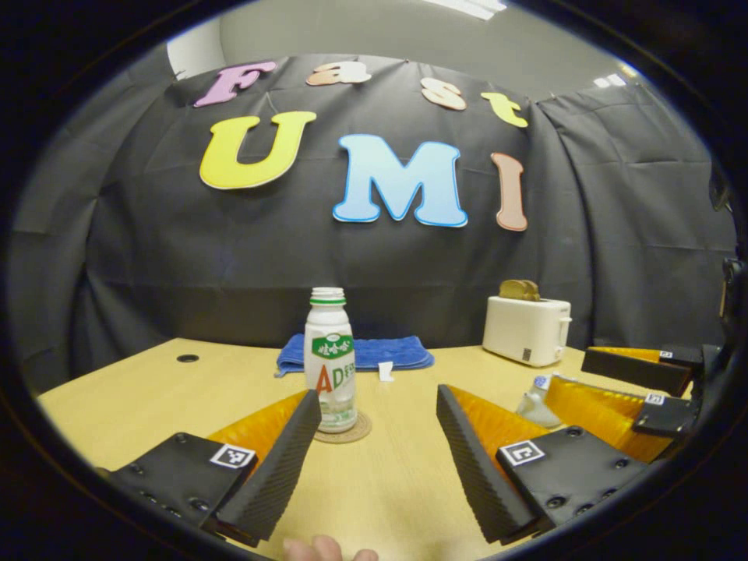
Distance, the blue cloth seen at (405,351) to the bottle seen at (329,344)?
About 37.7 cm.
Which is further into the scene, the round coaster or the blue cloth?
The blue cloth.
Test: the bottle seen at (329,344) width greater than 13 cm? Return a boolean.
False
